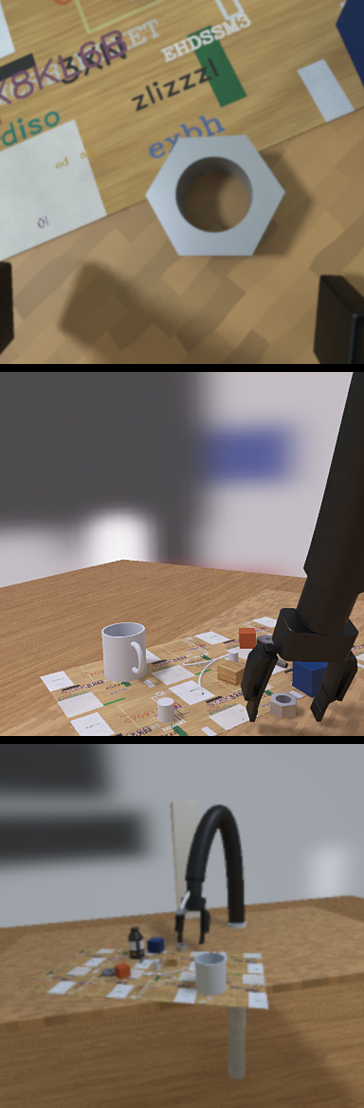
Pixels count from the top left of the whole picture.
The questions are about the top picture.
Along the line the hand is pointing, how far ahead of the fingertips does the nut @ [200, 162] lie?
0.016 metres or so.
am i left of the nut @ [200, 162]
yep
